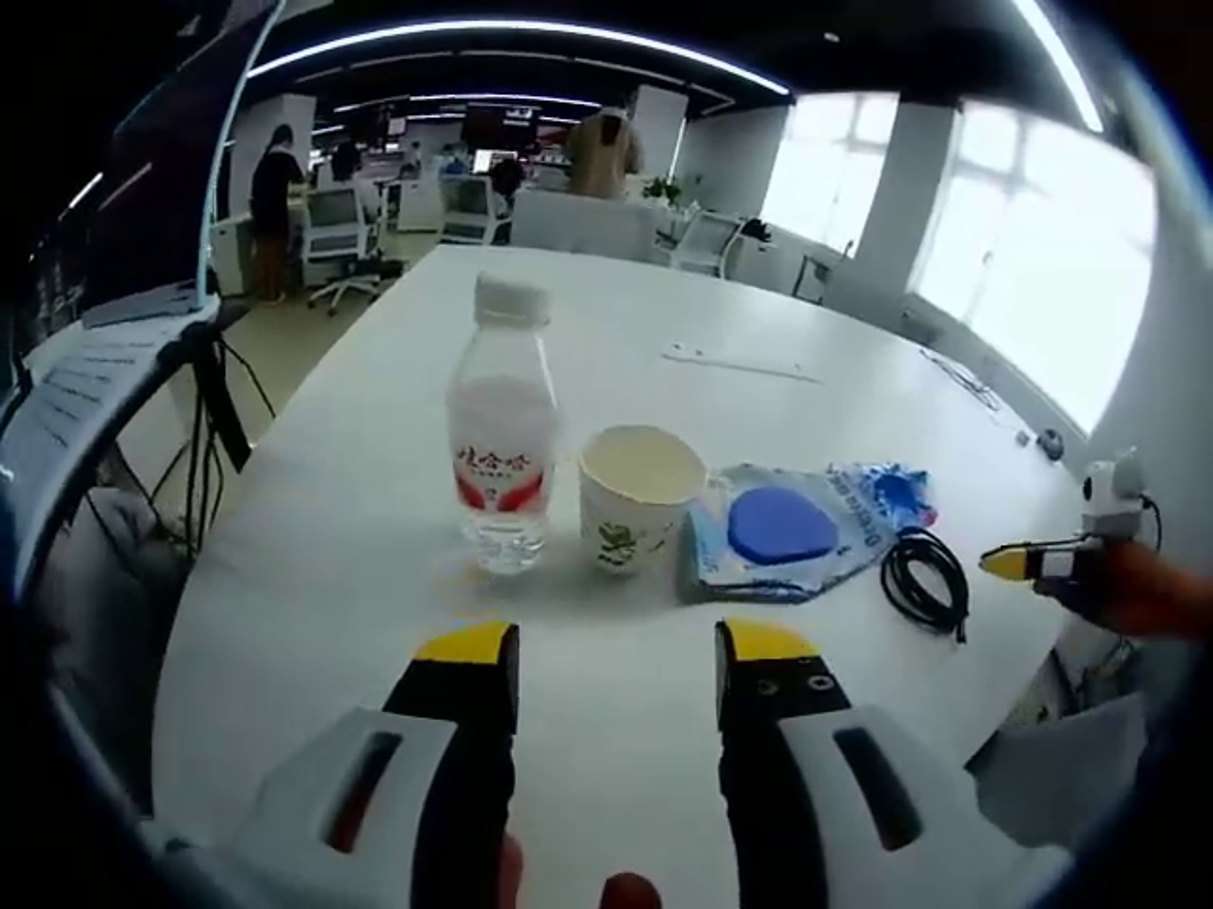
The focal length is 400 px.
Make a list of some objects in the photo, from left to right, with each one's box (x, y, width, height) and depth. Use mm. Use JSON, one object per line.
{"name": "white office chair", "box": [303, 186, 76, 130], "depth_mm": 1794}
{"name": "white office chair", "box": [440, 176, 70, 68], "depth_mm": 2240}
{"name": "clear plastic water bottle", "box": [447, 275, 112, 299], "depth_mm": 162}
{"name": "black computer monitor", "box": [461, 104, 75, 46], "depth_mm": 2208}
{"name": "white paper cup", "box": [580, 426, 127, 148], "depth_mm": 222}
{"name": "green potted plant", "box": [643, 176, 39, 30], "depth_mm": 2999}
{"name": "white office chair", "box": [658, 212, 85, 66], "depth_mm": 2317}
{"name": "white plastic strip", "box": [661, 343, 163, 41], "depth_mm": 554}
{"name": "blue plastic wipes package", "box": [679, 464, 257, 140], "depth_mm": 322}
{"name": "coiled black cable", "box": [879, 528, 90, 116], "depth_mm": 262}

